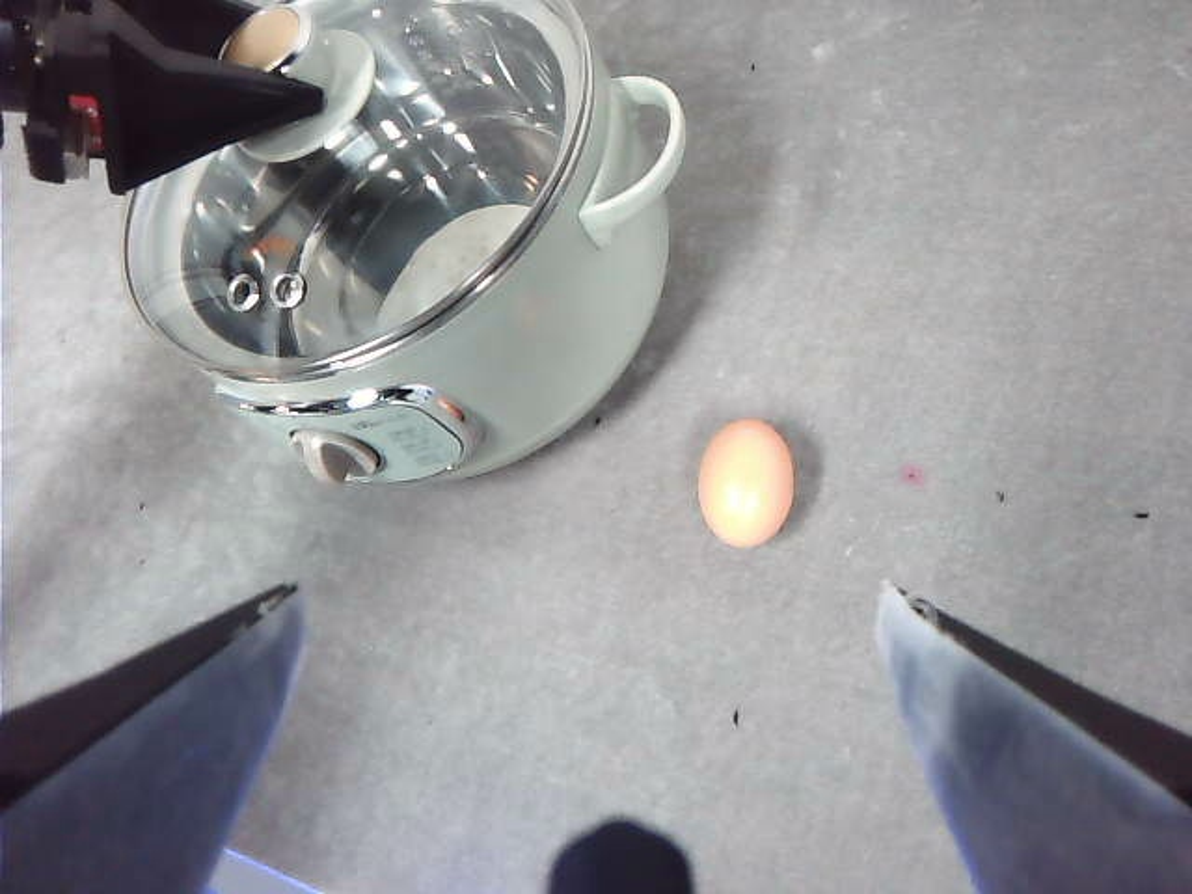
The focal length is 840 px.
From this vantage point, how far off is the knob located at x=338, y=457? Round it.
15 inches
the knob located at x=338, y=457 broader than 2 inches
(Y/N)
N
For a 0.92 inches opening, is the egg located at x=747, y=470 narrow enough? (Y/N)
N
